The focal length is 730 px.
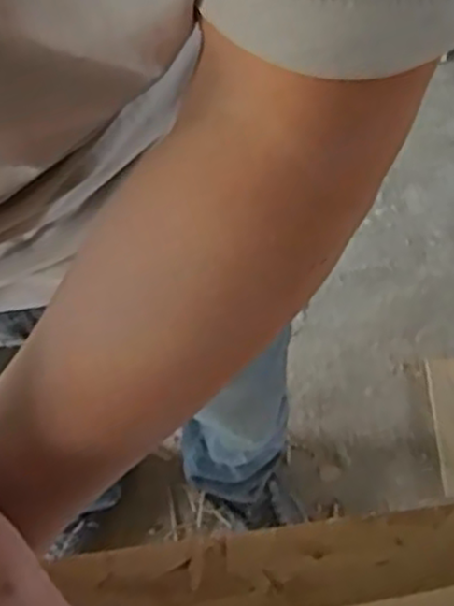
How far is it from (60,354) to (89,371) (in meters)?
0.017

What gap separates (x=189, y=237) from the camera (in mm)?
214

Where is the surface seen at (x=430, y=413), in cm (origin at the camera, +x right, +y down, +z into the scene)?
(33.0, 17.6, 118.6)

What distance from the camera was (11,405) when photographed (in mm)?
282

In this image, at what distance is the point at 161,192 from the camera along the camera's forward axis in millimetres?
215

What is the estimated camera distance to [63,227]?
34.9 cm

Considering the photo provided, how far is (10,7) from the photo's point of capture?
0.629 feet

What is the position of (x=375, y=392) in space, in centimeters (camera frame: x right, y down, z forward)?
(24.7, 14.4, 121.3)

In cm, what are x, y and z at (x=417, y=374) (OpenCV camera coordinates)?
(31.7, 11.6, 121.4)

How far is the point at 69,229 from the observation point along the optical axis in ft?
1.150

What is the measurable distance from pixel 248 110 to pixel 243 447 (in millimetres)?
603

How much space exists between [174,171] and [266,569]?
204 mm

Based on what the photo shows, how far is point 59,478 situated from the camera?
0.271m

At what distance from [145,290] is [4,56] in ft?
0.264

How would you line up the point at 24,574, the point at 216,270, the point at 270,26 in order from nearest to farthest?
1. the point at 270,26
2. the point at 216,270
3. the point at 24,574

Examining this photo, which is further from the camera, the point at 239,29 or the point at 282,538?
the point at 282,538

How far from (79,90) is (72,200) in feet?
0.314

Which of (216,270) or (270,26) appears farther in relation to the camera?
(216,270)

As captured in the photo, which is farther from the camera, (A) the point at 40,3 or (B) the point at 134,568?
(B) the point at 134,568

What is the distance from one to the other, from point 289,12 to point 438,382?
109.9cm

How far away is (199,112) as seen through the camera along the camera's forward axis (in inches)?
8.39

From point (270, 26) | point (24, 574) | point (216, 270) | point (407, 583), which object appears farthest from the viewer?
point (407, 583)

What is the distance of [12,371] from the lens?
0.933 feet
